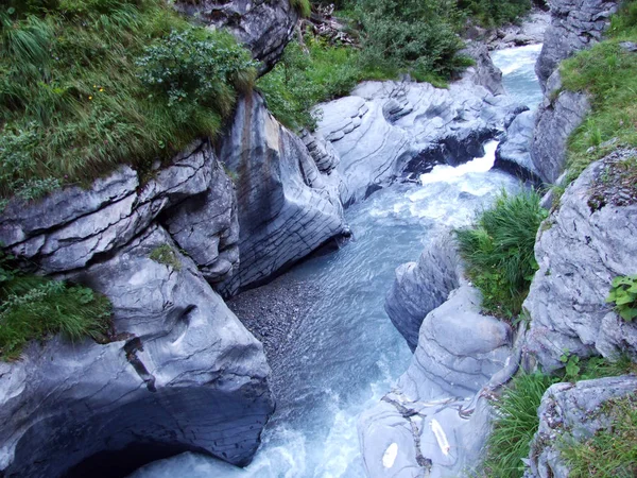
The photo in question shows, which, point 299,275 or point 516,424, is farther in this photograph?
point 299,275

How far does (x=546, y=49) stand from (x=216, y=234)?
1370 cm

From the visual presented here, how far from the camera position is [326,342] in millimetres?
8867

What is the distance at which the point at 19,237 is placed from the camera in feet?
18.9

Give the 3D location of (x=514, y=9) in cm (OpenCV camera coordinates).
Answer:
(1002, -1176, 2548)

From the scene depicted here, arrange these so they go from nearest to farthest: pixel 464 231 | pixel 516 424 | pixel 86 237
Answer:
1. pixel 516 424
2. pixel 86 237
3. pixel 464 231

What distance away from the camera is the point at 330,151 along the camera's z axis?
1284 centimetres

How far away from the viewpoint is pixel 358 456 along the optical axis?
276 inches

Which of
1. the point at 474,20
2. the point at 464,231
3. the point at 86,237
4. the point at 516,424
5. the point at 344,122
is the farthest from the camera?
the point at 474,20

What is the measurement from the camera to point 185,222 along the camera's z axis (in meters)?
7.04

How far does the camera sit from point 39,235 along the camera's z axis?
5809 millimetres

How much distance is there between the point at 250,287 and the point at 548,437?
7.00 meters

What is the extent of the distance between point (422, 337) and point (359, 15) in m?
16.0

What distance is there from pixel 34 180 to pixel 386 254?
280 inches

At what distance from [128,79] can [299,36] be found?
11.7 m

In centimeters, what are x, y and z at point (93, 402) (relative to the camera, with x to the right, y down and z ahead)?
(-274, 199, 609)

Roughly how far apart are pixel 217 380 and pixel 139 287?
161 centimetres

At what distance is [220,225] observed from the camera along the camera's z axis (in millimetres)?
7387

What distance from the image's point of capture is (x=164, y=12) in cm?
728

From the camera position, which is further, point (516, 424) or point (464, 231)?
point (464, 231)

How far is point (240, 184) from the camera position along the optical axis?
855 cm

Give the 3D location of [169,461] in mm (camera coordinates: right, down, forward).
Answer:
(-2272, 3388, 7586)

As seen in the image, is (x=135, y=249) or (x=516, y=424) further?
(x=135, y=249)
